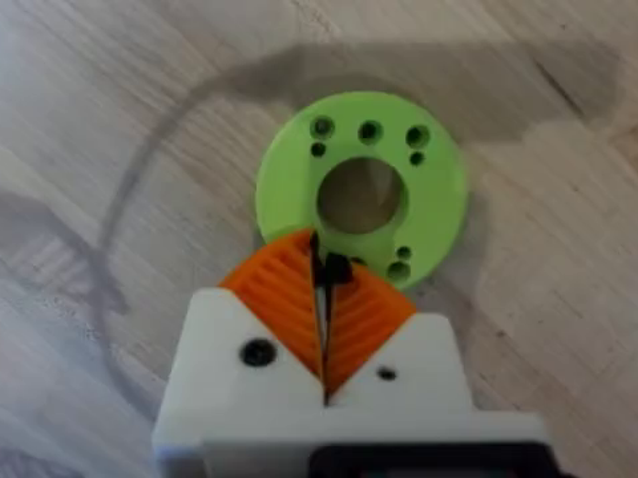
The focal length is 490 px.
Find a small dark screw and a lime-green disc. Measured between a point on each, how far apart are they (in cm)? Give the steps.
Small dark screw: at (258, 353), depth: about 14.2 cm
Lime-green disc: at (403, 250), depth: about 22.1 cm
Gap in the image plane: about 6.3 cm
Depth gap = 22.1 - 14.2 = 7.9 cm
Straight-line distance = sqrt(gap in the image plane^2 + depth gap^2) = sqrt(6.3^2 + 7.9^2) = 10.1 cm
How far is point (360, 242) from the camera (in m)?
0.217
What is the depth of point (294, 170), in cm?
21.1
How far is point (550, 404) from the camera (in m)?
0.248
